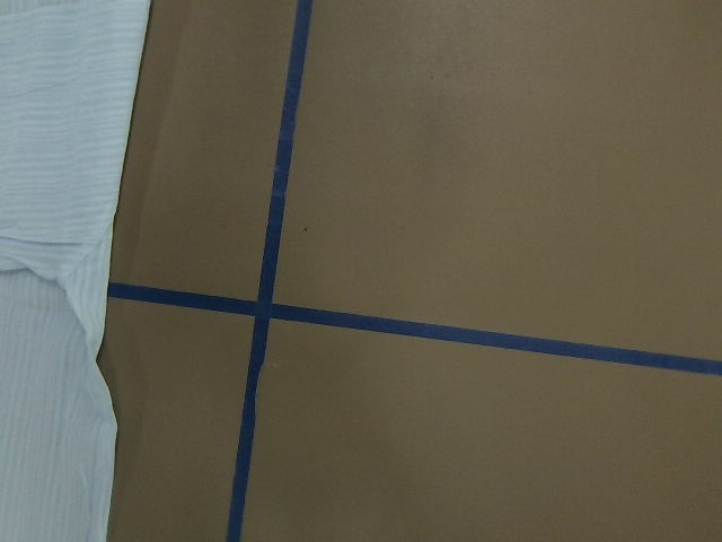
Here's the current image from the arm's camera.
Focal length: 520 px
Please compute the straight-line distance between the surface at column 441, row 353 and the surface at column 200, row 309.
16 cm.
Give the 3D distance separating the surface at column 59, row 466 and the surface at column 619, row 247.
40 cm.
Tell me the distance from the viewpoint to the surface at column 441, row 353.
35 cm.
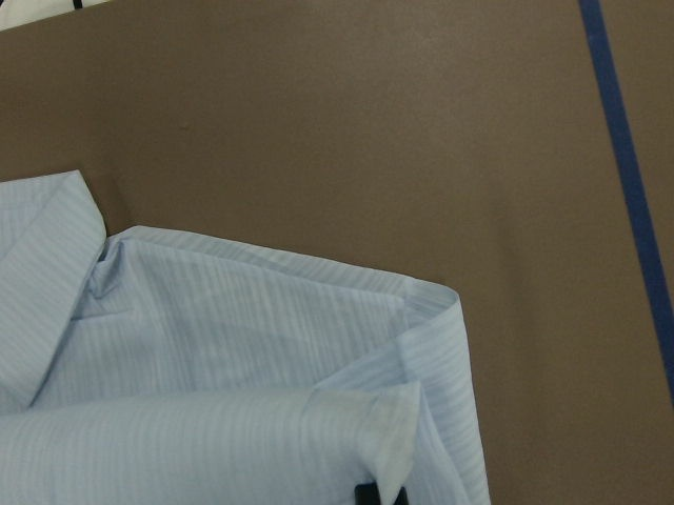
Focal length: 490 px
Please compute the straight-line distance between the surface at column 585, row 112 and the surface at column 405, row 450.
19 cm.
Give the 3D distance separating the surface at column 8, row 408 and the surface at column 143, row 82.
19 cm.
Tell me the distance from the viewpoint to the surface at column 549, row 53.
25 cm.
